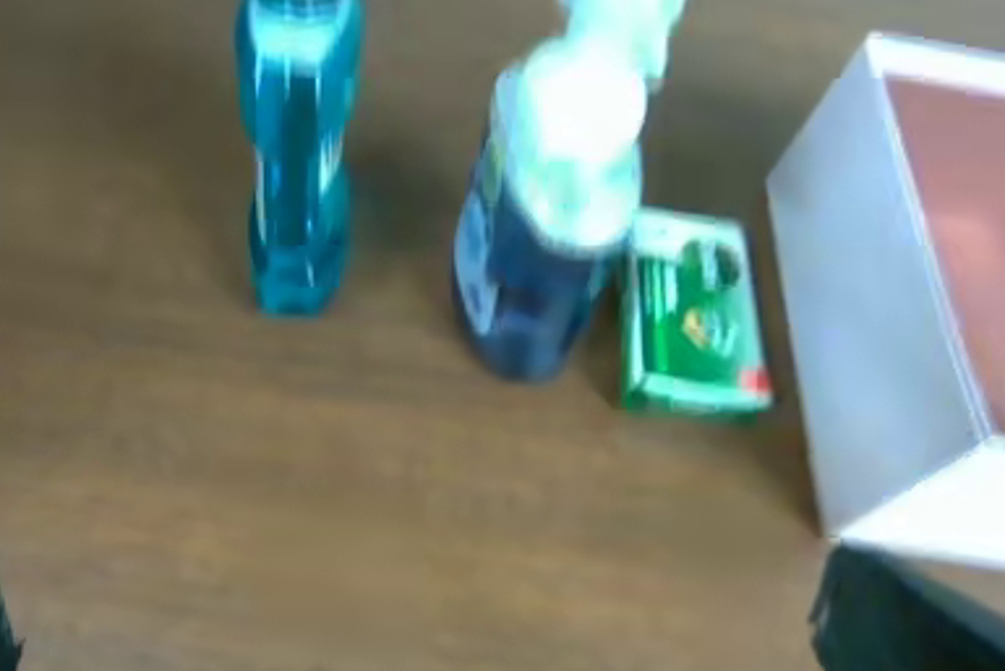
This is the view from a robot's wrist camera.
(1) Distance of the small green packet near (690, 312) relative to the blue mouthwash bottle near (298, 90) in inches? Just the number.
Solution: 7.2
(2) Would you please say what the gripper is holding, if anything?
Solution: The gripper does not appear to be holding anything.
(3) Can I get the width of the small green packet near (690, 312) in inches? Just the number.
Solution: 2.2
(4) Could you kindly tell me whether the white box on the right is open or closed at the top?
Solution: The white box is open at the top, showing its reddish interior.
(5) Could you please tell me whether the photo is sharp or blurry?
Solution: The photo is noticeably blurry, with soft edges and unreadable labels.
